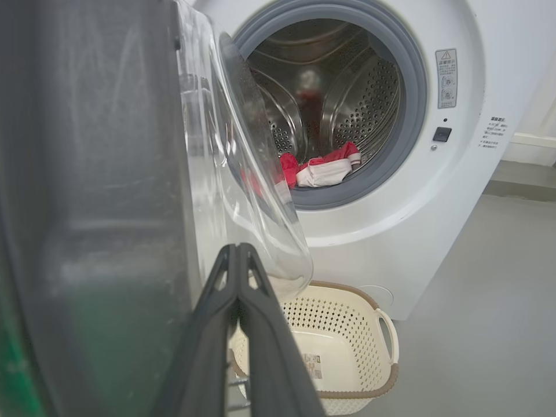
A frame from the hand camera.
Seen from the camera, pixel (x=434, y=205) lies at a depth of 20 inches.
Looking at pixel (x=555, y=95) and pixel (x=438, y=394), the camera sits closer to pixel (x=438, y=394).
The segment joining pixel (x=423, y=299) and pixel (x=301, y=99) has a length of 24 inches.
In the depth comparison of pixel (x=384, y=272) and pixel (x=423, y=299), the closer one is pixel (x=384, y=272).
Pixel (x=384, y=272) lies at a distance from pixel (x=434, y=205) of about 7 inches.
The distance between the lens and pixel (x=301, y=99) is 31 inches.
